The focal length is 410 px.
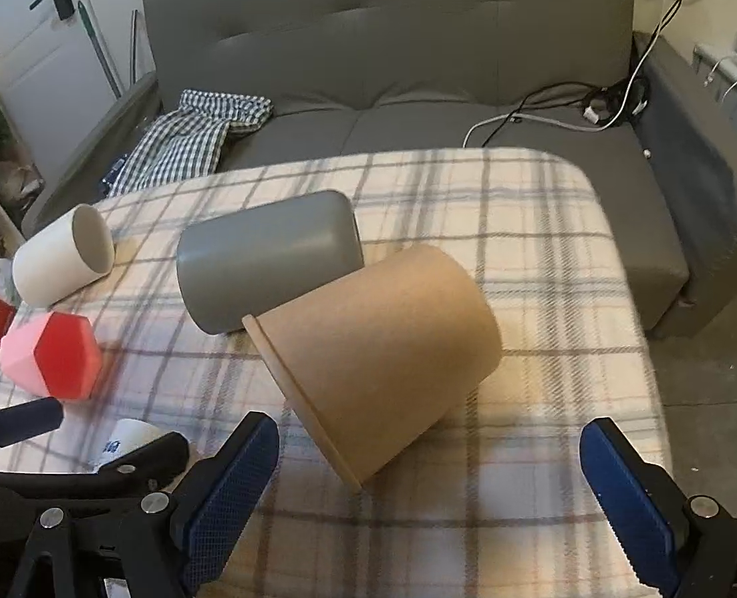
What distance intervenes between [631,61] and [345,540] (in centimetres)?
92.2

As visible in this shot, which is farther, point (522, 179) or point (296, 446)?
point (522, 179)

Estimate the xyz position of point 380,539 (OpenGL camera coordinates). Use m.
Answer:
(0.002, -0.110, -0.166)

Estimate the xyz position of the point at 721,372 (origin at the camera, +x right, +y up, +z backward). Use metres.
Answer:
(0.708, -0.152, -0.596)

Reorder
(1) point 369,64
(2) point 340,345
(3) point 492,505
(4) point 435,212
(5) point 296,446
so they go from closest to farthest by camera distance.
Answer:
(2) point 340,345 → (3) point 492,505 → (5) point 296,446 → (4) point 435,212 → (1) point 369,64

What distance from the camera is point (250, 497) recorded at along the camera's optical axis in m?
0.09

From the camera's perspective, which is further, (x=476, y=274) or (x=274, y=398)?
(x=476, y=274)

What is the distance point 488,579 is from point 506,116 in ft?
2.51

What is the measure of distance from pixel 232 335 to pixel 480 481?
0.574 feet

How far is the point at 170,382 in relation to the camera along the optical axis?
0.24 meters

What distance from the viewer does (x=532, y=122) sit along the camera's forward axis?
696mm

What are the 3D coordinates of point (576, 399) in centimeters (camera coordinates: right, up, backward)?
(10.5, -5.2, -18.7)

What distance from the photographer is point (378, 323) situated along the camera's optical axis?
0.15 metres

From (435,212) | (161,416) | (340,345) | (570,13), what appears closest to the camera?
(340,345)

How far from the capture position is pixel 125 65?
0.93 meters

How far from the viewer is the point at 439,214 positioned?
0.950 ft

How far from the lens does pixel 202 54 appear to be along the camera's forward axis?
0.82m

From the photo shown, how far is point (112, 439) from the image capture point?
16.5 cm

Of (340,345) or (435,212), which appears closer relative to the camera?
(340,345)

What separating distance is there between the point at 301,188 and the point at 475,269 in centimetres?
17.2

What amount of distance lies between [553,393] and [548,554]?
0.08 meters

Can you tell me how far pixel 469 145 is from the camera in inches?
26.47

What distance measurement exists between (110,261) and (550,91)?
2.689 ft
